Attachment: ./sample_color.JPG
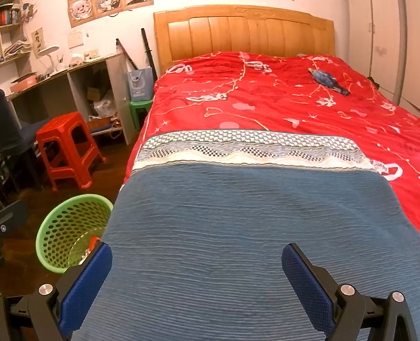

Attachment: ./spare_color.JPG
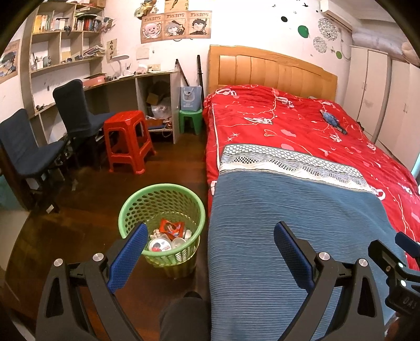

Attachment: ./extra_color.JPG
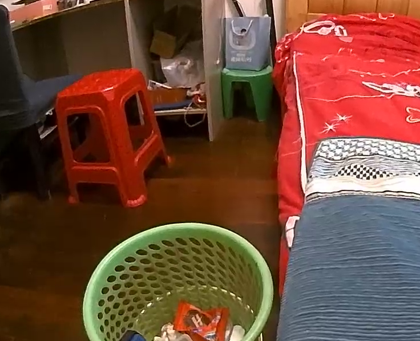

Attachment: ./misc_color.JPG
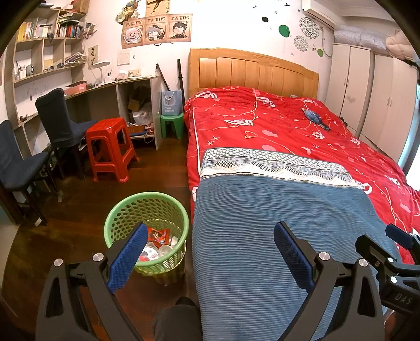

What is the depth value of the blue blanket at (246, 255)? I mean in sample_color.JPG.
Depth: 28.1 centimetres.
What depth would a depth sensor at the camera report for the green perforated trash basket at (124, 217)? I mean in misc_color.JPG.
It's 50.8 centimetres away.
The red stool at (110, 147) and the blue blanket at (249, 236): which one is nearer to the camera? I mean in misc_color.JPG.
The blue blanket is closer.
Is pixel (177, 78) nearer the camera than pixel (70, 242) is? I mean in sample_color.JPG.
no
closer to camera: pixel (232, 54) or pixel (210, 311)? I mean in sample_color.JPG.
Pretty sure it's pixel (210, 311).
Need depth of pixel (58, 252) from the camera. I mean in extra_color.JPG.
Depth: 116.6 centimetres.
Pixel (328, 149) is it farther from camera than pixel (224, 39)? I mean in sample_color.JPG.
no
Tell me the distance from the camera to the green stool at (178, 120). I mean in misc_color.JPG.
The depth is 170.3 centimetres.
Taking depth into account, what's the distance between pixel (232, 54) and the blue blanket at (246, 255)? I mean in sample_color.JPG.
Looks like 154.7 centimetres.
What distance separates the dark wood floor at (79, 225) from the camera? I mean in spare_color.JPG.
80.4 centimetres, roughly.
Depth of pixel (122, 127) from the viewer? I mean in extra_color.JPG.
Around 124.8 centimetres.
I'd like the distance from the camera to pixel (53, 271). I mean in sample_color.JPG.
35.7 centimetres.
